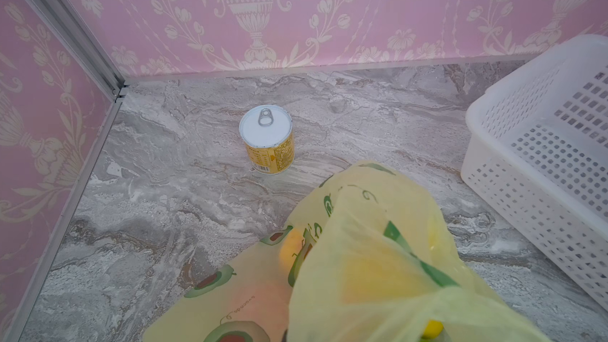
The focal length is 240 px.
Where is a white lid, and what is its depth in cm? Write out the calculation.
Position in the image: (266, 122)
Edges: (239, 126), (291, 126)
Size in pixels = 291 - 239 = 52 px
Real size: about 7.4 cm
Distance from the camera = focal length * real size / size in pixels = 240 * 7.4 / 52 = 34.2 cm
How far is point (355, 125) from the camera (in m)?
0.41
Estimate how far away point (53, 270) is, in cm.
32.6
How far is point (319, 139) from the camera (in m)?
0.41
